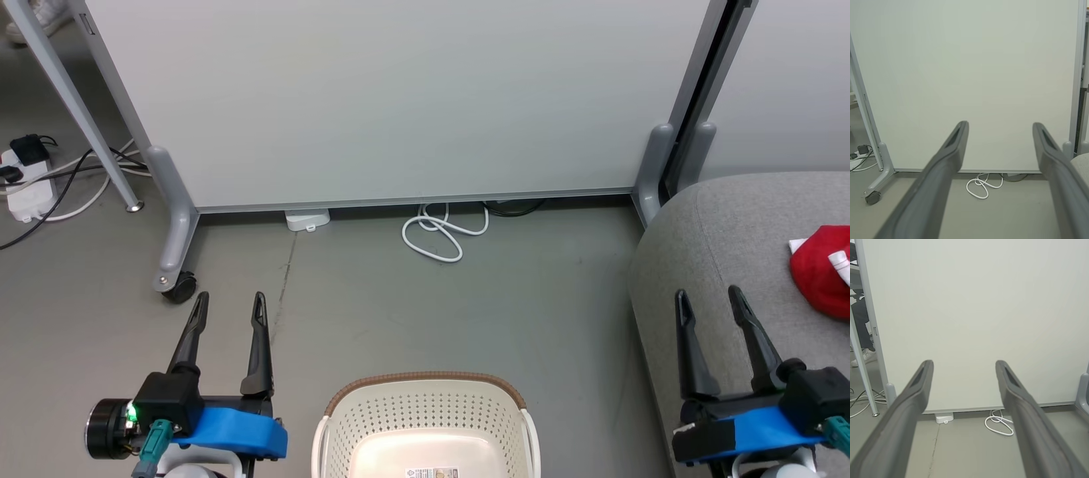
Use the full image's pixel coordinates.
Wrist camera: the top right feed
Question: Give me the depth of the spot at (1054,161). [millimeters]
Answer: 71mm, roughly.

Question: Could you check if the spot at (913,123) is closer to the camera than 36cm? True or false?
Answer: False.

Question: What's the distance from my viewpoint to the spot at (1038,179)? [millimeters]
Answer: 818mm.

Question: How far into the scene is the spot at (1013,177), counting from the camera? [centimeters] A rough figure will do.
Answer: About 86cm.

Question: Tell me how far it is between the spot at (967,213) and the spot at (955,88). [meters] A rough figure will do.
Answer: roughly 0.55m

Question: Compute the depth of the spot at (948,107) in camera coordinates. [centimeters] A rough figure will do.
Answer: Close to 79cm.

